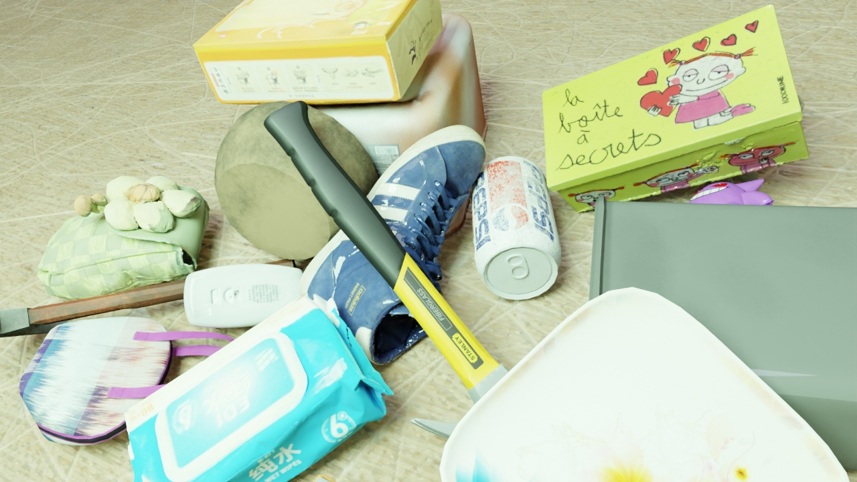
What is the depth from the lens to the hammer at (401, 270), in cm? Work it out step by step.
Edge pixels: (279, 108), (490, 389)
True size across the view ≈ 27.8 cm
Size in the image = √((490 - 279)² + (389 - 108)²) = 351 px
Focal length ≈ 610 px
Depth = focal length · true size / size in the image = 610 · 27.8 / 351 = 48.3 cm
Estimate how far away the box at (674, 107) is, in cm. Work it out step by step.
Edge pixels: (544, 146), (794, 80)
True size across the view ≈ 24.6 cm
Size in the image = √((794 - 544)² + (146 - 80)²) = 259 px
Depth = focal length · true size / size in the image = 610 · 24.6 / 259 = 57.9 cm
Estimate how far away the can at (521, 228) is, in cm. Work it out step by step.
Edge pixels: (511, 156), (520, 300)
True size across the view ≈ 13.9 cm
Size in the image = √((520 - 511)² + (300 - 156)²) = 144 px
Depth = focal length · true size / size in the image = 610 · 13.9 / 144 = 58.9 cm
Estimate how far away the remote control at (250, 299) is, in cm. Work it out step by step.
Edge pixels: (183, 298), (300, 293)
True size across the view ≈ 11.3 cm
Size in the image = √((300 - 183)² + (298 - 293)²) = 117 px
Depth = focal length · true size / size in the image = 610 · 11.3 / 117 = 58.9 cm
